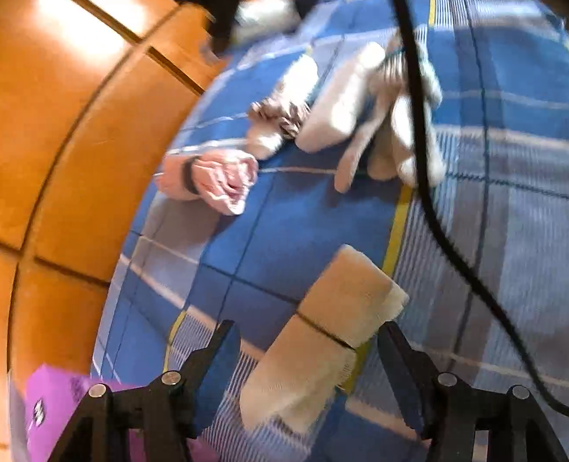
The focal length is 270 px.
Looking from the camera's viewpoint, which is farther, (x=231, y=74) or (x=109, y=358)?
(x=231, y=74)

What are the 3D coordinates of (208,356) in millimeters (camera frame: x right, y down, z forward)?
(-28, 44, 85)

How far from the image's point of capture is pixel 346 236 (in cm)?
15.9

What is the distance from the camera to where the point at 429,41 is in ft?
0.616

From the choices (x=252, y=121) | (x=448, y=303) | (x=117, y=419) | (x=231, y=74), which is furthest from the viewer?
(x=231, y=74)

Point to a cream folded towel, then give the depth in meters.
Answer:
[323,342], 0.124 meters

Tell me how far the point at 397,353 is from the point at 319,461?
3.50 inches

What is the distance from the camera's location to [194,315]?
0.685ft

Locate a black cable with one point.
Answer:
(434, 221)

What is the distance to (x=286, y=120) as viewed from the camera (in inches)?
8.06

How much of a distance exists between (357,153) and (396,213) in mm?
43

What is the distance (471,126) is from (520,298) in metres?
0.112

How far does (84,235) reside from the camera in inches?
13.03

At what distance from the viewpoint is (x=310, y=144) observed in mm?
191

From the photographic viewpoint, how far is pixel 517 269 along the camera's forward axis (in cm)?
9.2

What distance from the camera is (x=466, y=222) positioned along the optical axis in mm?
118

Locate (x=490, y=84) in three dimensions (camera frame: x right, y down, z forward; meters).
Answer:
(0.147, -0.114, 0.133)

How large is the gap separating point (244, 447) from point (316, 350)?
3.62 inches

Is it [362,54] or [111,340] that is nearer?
[362,54]

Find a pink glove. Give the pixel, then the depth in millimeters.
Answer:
[214,176], 206 millimeters
